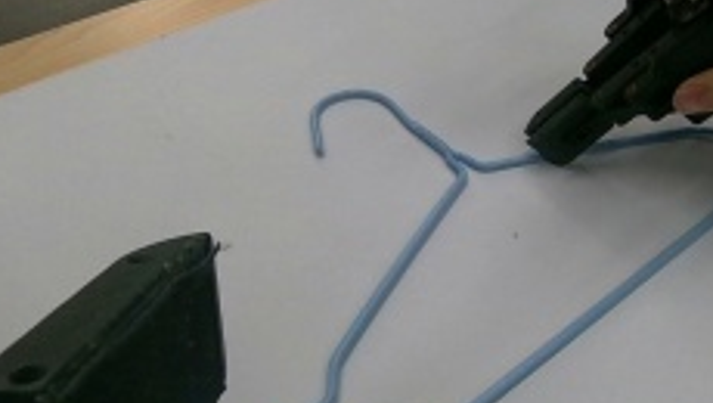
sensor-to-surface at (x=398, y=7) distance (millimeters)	474
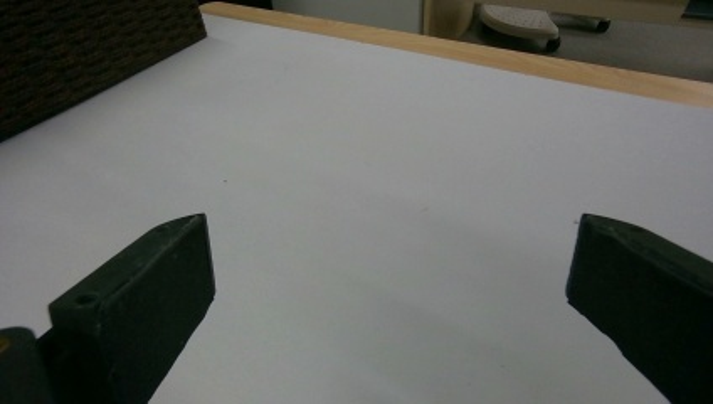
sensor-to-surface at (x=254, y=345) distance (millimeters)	199
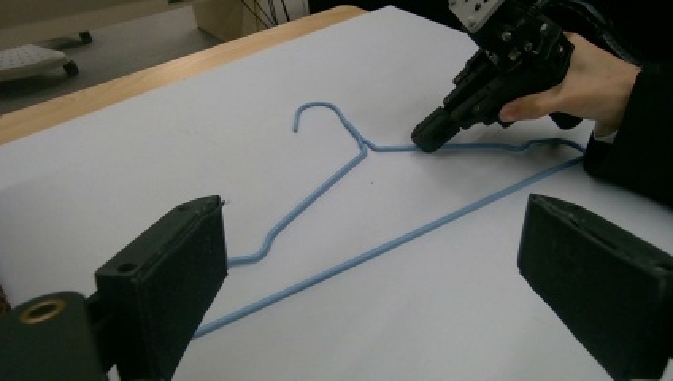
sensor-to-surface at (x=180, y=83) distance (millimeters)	405
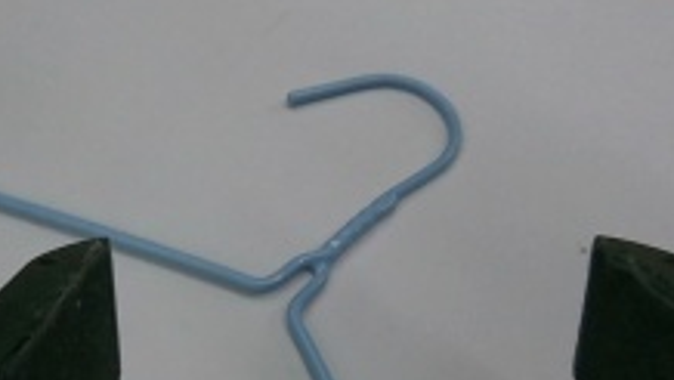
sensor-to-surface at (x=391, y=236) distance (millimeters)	210
